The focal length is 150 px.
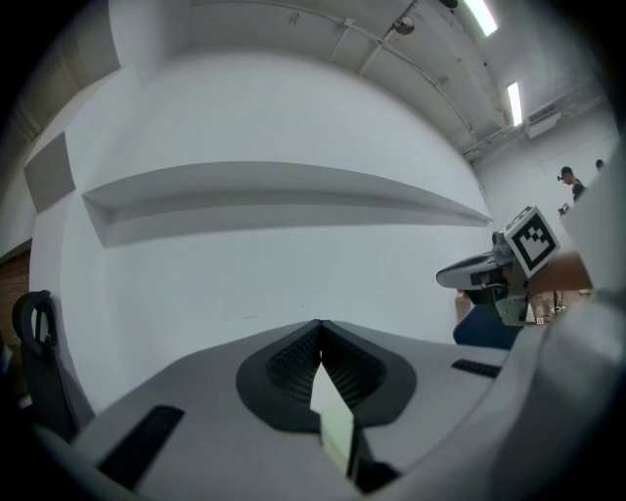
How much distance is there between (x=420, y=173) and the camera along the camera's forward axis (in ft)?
2.214

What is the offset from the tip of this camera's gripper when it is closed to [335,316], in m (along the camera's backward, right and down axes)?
(-0.408, 0.066, 0.193)

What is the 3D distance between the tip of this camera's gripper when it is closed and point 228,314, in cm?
42.0

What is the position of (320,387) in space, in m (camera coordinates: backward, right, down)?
(-0.409, 0.015, 0.482)

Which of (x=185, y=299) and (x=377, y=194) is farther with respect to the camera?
(x=377, y=194)

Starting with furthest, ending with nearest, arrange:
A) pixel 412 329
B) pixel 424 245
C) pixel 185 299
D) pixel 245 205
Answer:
1. pixel 424 245
2. pixel 412 329
3. pixel 245 205
4. pixel 185 299

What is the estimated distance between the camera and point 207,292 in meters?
0.382

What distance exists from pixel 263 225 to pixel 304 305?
0.308 meters

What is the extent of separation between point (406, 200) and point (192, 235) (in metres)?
1.053

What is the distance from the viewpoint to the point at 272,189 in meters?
0.506

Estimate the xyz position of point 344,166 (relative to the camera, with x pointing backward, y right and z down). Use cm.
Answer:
(-45.9, 9.8, -28.5)

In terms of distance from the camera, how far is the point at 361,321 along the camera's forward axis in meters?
0.552

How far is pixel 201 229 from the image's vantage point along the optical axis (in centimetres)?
40.6

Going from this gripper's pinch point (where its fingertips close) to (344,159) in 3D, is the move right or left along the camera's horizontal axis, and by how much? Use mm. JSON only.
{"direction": "right", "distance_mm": 93}

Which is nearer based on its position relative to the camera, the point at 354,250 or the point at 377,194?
the point at 354,250

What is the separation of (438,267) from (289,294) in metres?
1.015

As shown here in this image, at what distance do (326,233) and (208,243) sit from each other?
0.413 metres

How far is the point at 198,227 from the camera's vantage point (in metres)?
0.402

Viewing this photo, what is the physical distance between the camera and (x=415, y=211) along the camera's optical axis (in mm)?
847

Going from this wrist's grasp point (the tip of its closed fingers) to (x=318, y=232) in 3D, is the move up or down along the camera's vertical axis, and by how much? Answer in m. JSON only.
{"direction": "up", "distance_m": 0.121}

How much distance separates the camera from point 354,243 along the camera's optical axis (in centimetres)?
60.8

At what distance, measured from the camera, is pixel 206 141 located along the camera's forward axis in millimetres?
307

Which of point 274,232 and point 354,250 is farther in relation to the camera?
point 354,250

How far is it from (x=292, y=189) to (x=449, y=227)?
4.561 ft

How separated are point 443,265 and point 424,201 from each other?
0.494 metres

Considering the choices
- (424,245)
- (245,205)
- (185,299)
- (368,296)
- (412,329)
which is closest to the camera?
(185,299)

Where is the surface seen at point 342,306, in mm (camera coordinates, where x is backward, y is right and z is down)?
(-534, 102, 214)
